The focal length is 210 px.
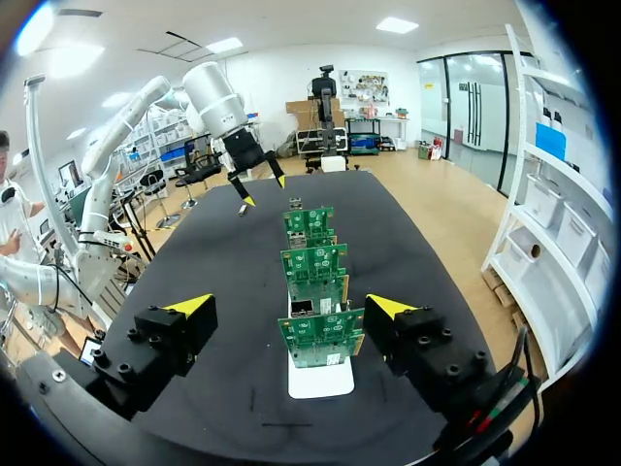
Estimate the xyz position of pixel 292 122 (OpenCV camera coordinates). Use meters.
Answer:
(-0.105, -2.049, 3.690)

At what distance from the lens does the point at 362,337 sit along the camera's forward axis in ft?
0.514

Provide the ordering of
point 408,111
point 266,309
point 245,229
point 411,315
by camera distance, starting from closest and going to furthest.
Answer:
1. point 411,315
2. point 266,309
3. point 245,229
4. point 408,111

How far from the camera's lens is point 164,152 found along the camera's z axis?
3814 millimetres

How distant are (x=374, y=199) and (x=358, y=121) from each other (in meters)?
3.814

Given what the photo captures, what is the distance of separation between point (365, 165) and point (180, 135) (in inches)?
146.46

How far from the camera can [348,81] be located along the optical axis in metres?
3.243

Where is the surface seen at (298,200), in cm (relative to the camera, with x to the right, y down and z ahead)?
(0.1, -3.4, 26.5)

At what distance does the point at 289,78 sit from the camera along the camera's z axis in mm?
3231

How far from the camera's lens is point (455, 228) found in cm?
150.4

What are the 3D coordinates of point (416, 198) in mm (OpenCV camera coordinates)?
(1347, -318, 2035)

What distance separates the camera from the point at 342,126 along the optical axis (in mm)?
3232

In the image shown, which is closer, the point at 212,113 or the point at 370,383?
the point at 370,383

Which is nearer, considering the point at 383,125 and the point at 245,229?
the point at 245,229

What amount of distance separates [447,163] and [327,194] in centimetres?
378.1

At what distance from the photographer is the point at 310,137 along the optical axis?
10.743ft

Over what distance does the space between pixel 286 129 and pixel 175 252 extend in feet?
12.604

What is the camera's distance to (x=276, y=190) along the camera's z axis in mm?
709

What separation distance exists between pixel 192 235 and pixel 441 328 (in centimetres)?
59.0

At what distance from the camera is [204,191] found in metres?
3.076

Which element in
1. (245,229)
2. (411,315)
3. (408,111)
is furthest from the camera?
(408,111)

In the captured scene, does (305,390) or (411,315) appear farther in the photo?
(305,390)

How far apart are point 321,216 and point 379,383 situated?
0.234m
